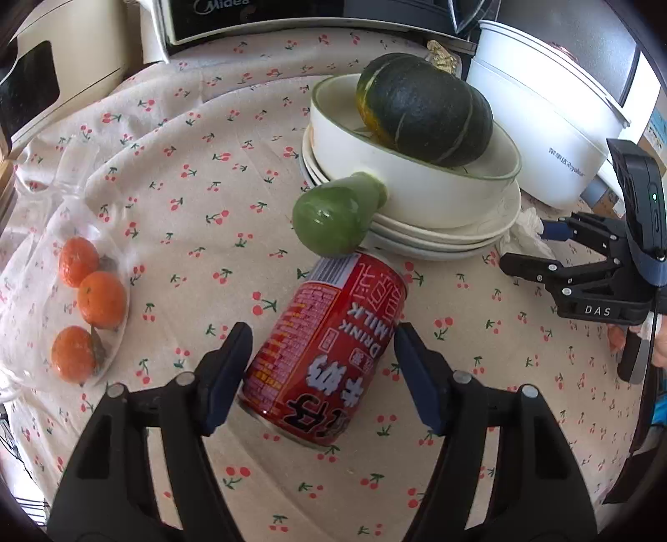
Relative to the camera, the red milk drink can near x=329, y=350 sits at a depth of 9 centimeters.
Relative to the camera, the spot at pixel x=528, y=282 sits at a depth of 16 centimeters.
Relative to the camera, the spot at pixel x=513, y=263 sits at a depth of 15 centimeters.
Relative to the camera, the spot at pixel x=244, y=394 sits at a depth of 8 centimeters.
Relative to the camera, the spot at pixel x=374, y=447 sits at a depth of 11 centimeters.
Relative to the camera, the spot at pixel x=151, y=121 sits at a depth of 16 centimeters.
